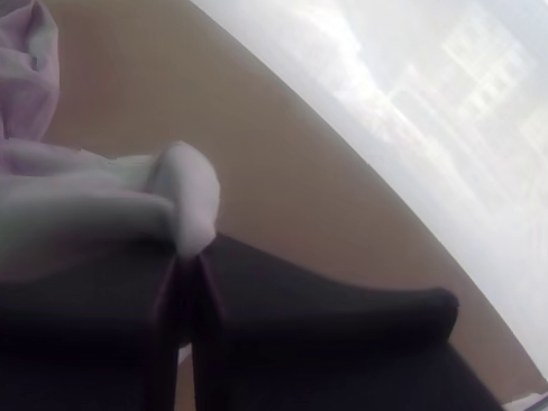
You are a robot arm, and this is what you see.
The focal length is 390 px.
How far back from the lens is the surface at 481,84?
0.484 m

Depth to the surface at 508,225, please.
0.570 m

How far does the surface at 25,39 lie from the point of view of this shot?
0.307 m

Can you measure the surface at 508,225 to the surface at 25,39?
0.736 m

How far does the surface at 156,57 lie from the point of view of this shot?
0.388 m

Is the surface at 489,56 or is the surface at 420,185 the farther one from the camera?
The surface at 420,185

